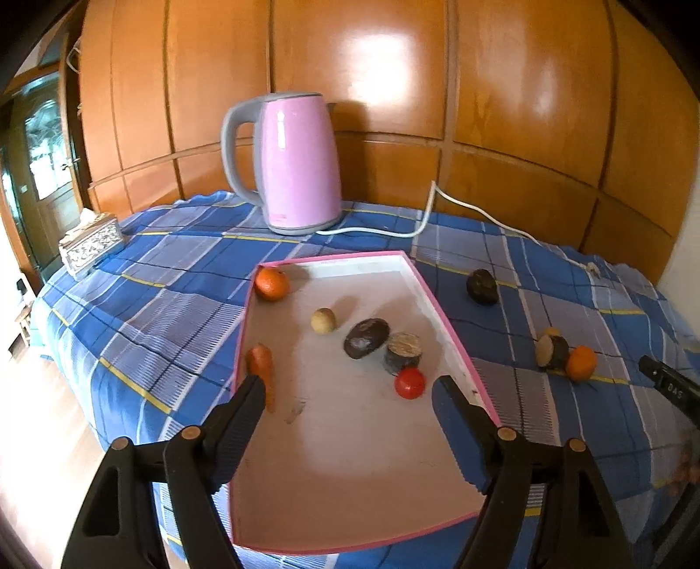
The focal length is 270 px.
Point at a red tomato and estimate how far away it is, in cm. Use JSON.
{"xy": [409, 383], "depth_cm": 20.2}
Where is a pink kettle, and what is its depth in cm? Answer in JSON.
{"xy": [298, 162], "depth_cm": 37.5}
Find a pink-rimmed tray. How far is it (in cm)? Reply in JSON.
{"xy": [415, 306], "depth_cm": 30.0}
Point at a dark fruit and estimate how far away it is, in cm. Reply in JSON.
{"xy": [482, 287], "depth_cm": 30.7}
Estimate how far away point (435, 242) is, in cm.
43.4
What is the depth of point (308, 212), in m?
0.426
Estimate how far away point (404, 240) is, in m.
0.434
